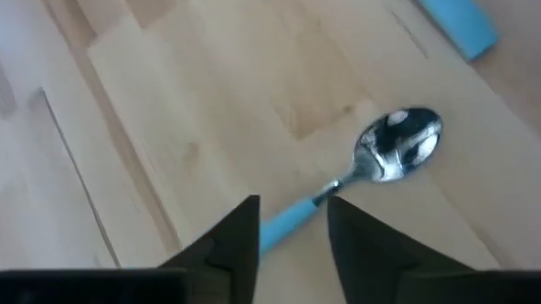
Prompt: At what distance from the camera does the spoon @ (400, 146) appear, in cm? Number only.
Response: 13.1

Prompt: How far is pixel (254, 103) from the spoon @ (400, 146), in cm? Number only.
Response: 8.0

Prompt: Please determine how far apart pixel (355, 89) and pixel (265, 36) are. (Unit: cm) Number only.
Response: 6.1

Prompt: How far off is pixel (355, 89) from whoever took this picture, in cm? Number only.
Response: 15.4

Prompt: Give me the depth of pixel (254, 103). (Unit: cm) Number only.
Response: 16.7

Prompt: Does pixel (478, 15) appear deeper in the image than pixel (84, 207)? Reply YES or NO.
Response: NO

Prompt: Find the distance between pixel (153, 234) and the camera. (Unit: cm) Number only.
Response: 17.3

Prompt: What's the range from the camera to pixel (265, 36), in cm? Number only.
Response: 17.1

